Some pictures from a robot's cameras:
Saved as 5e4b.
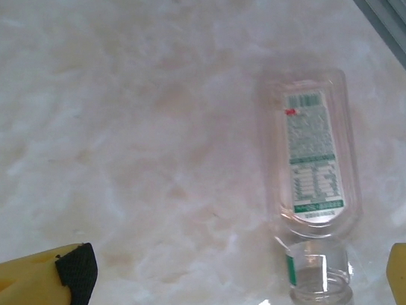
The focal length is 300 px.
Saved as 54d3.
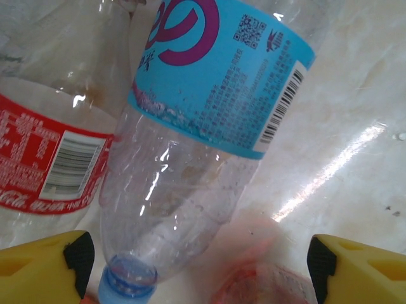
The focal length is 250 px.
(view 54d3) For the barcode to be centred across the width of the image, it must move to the right.
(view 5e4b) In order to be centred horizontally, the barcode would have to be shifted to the left.
